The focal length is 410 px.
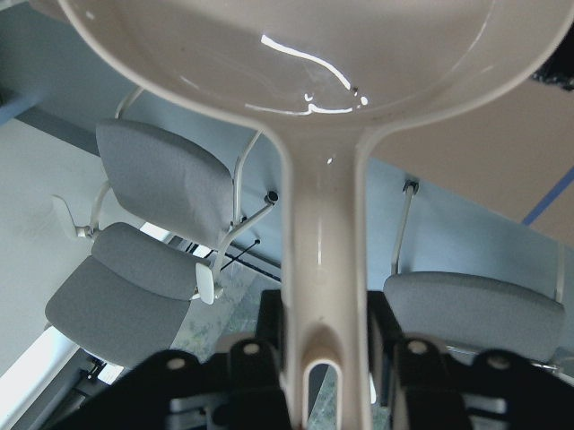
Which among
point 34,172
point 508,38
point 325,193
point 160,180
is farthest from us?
point 34,172

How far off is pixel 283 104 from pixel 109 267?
1544 mm

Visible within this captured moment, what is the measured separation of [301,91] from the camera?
0.624 feet

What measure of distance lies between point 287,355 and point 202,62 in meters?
0.131

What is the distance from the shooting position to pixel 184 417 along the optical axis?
9.6cm

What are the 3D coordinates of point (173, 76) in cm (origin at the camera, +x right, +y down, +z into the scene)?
(-5.2, -6.0, 18.2)

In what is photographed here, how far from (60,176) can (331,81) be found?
6.497ft

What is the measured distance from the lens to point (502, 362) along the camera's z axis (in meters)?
0.102

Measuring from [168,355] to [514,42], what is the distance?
168 millimetres

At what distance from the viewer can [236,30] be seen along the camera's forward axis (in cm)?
18.7

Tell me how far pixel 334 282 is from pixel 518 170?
14.29 inches

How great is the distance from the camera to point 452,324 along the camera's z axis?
3.537 ft

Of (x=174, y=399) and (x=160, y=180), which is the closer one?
(x=174, y=399)

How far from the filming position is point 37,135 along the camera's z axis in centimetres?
195.4

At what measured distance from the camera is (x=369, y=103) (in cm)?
19.0

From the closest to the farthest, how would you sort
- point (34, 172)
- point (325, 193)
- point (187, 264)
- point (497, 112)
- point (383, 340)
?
point (383, 340), point (325, 193), point (497, 112), point (187, 264), point (34, 172)

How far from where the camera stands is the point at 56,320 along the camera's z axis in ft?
4.689

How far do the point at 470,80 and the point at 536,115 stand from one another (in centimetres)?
26.1

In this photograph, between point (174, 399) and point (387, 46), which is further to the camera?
point (387, 46)

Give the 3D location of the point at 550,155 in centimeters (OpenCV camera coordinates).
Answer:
(25.1, -5.7, 40.0)

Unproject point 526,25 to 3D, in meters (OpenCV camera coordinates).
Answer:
(0.092, -0.074, 0.162)

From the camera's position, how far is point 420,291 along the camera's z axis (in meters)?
1.071

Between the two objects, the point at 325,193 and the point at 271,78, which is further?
the point at 271,78
